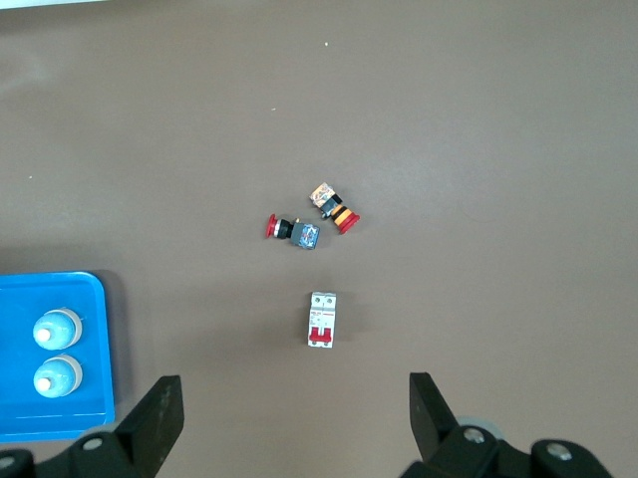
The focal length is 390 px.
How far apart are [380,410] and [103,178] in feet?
1.886

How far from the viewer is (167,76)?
595 millimetres

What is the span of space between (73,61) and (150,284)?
37.1 centimetres

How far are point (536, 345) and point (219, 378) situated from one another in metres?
0.504

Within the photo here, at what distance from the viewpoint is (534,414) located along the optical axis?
0.604 meters

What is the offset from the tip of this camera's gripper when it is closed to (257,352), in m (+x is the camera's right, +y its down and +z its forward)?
(-0.090, 0.118, 0.450)

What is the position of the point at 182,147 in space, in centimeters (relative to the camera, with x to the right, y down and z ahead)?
(-21.6, -14.5, 60.1)

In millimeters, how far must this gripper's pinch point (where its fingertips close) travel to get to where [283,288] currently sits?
446

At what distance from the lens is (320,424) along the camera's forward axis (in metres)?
0.617

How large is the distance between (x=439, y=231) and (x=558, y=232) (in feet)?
0.601

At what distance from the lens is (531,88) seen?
578 mm

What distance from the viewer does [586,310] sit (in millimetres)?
593

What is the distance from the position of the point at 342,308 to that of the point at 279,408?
0.633 feet

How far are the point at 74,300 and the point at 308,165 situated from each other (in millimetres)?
434

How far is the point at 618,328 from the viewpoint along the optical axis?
0.592 meters

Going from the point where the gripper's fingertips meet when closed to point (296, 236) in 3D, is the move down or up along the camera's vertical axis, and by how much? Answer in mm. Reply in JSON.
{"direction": "up", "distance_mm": 66}

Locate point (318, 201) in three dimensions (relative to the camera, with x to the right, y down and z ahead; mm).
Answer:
(-4, -58, 574)

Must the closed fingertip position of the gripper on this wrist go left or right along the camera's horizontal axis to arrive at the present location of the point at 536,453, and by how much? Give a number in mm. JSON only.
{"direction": "right", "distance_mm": 65}

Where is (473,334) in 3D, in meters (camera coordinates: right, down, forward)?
(0.237, 0.147, 0.601)

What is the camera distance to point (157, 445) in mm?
125

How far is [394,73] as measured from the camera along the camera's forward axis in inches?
22.98

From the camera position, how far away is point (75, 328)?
599mm
